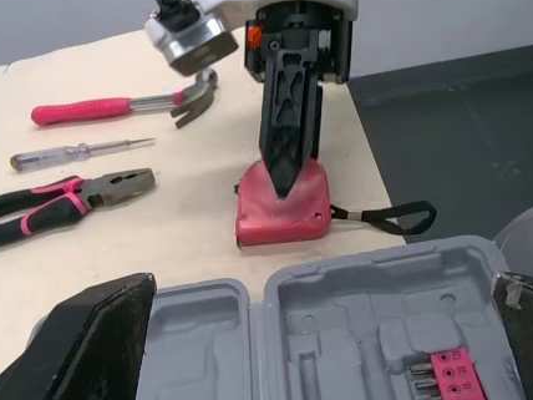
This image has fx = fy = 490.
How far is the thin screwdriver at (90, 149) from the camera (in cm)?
43.2
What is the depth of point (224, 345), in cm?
24.0
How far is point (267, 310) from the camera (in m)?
0.24
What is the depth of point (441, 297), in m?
0.24
